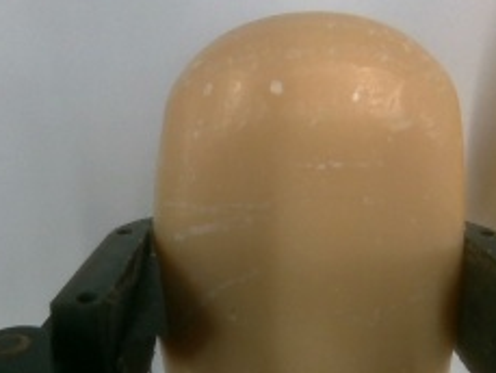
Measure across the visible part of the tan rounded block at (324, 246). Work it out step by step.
Actual size ~ 5.5 cm
Edges: (157, 246), (460, 246)
Size in the image = 460 - 157 = 303 px
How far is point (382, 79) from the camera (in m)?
0.075
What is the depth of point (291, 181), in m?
0.075
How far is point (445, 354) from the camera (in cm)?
8.8
